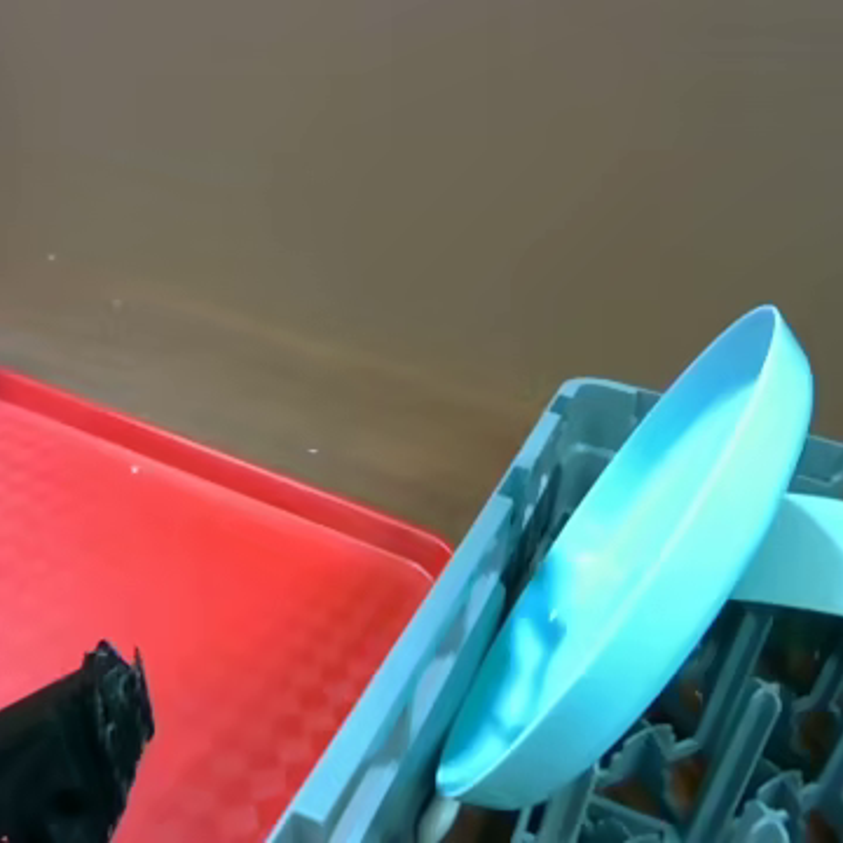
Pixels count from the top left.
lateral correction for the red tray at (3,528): Left
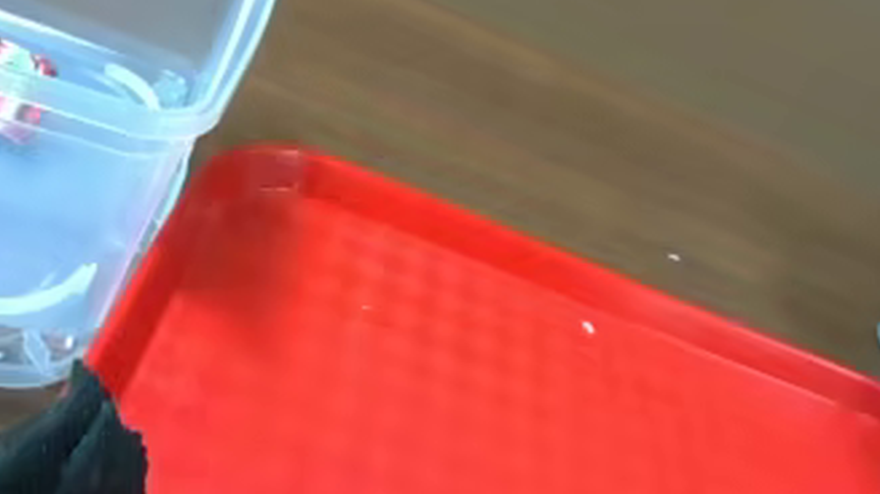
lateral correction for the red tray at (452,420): Left
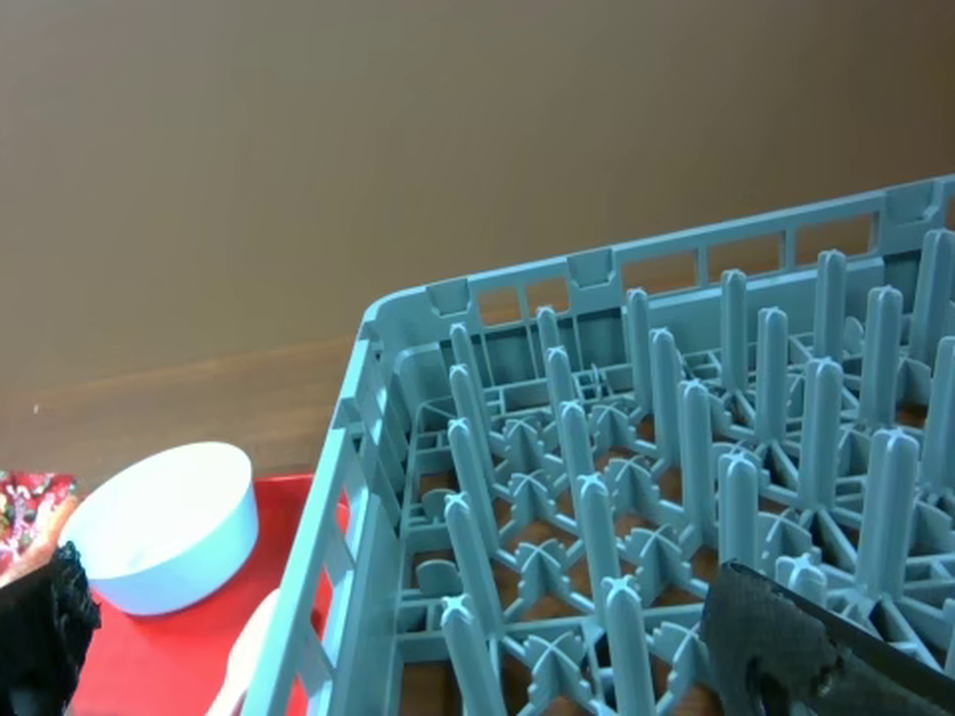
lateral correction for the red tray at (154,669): Left
